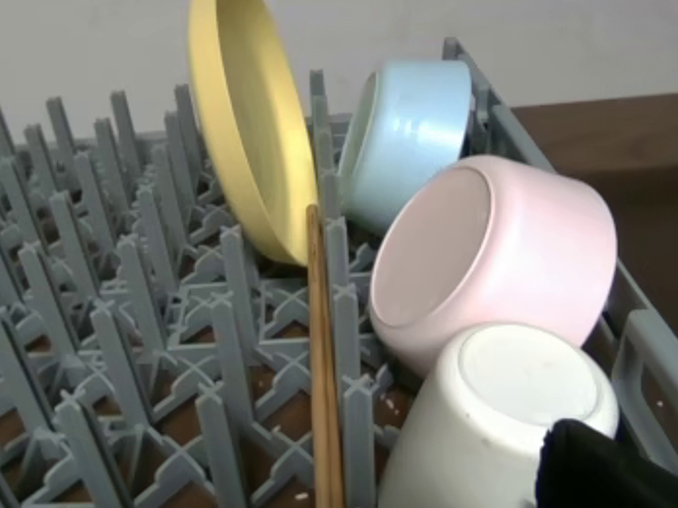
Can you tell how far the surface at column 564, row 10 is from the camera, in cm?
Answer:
about 58.8 cm
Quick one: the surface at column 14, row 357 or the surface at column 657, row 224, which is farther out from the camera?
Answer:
the surface at column 657, row 224
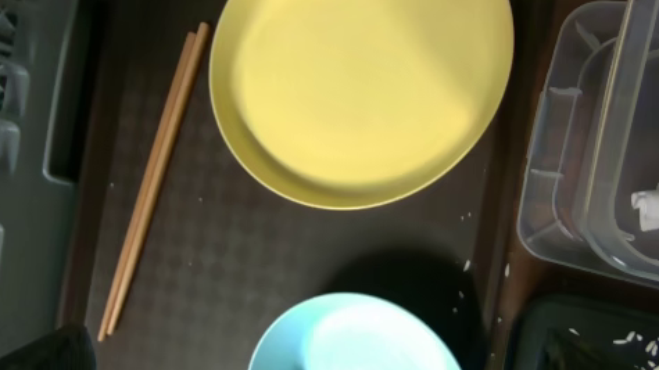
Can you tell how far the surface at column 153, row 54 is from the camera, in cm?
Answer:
about 34.0 cm
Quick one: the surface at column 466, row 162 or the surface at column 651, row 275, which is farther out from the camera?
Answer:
the surface at column 466, row 162
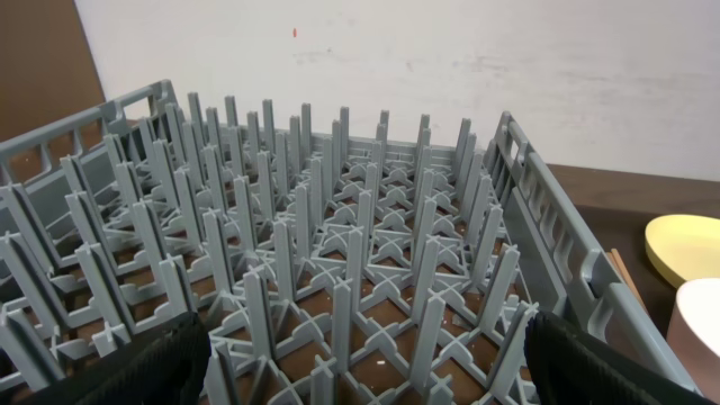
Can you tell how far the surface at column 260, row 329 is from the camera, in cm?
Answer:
about 24.3 cm
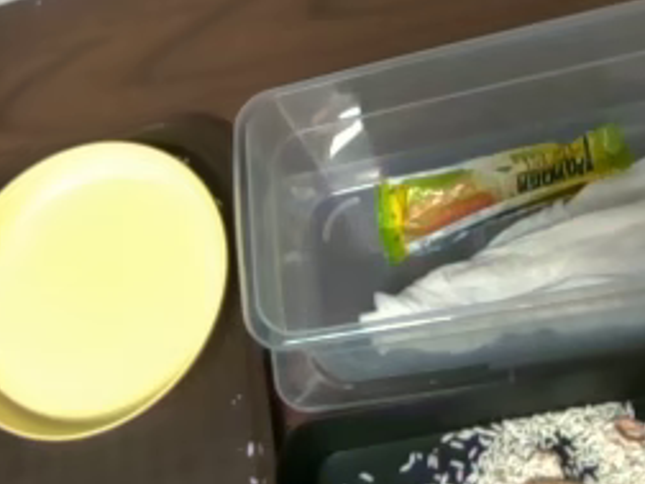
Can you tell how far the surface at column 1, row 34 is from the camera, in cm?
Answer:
about 60.9 cm
